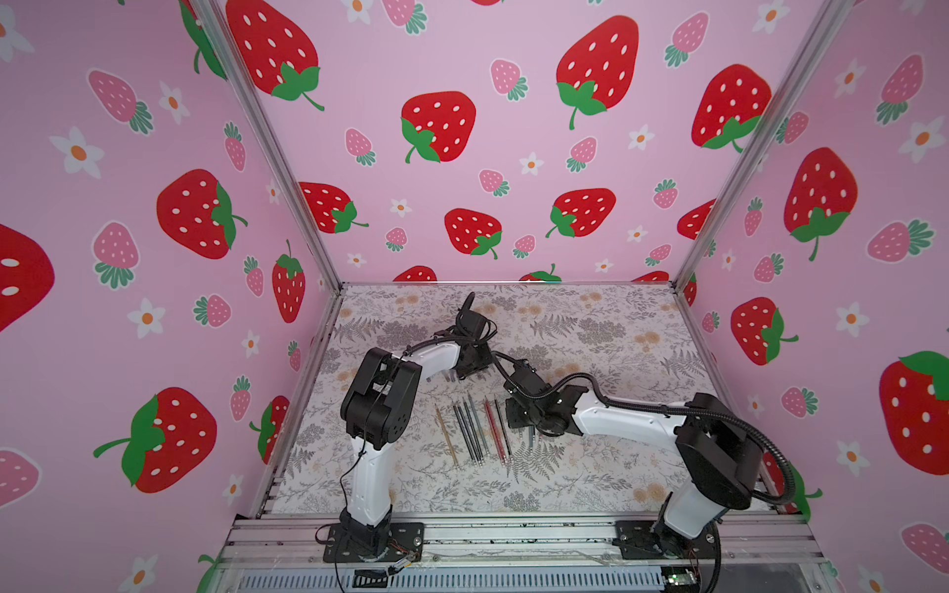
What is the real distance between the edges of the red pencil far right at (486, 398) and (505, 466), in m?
0.18
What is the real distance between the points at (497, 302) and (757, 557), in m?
0.88
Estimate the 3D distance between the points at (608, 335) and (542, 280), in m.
0.32
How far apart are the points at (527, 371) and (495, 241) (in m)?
0.58
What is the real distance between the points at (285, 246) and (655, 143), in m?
1.02
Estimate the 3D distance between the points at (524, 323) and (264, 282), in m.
0.71
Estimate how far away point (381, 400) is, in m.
0.56
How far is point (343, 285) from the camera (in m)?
1.27
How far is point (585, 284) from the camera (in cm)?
124.3
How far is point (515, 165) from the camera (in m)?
0.96
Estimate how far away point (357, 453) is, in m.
0.57
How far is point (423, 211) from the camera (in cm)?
107.1
